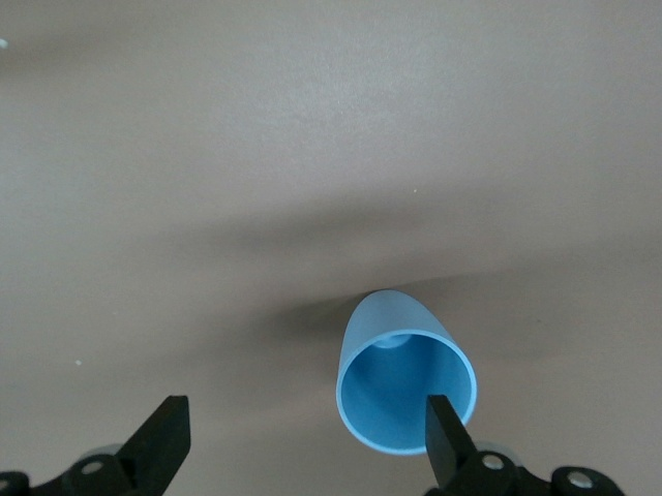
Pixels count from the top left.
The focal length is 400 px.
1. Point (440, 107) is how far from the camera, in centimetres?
28.4 centimetres.
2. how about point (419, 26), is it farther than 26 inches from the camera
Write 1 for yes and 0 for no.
0
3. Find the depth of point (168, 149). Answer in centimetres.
I'd estimate 29.3 centimetres.
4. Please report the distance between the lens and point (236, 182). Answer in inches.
I'd say 11.7 inches.
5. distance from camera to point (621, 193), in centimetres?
29.7 centimetres or so.
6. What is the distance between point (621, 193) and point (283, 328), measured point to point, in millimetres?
My estimate is 278 millimetres.
